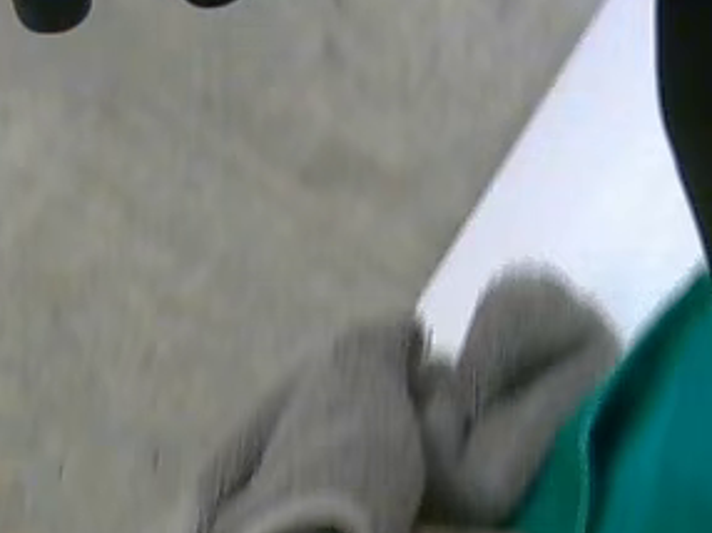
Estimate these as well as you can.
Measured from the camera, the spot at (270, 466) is 36 cm away.
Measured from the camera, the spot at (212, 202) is 68 cm away.
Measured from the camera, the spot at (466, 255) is 68 cm away.
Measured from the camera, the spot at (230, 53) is 69 cm away.
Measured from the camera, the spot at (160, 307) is 66 cm away.
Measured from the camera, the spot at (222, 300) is 68 cm away.
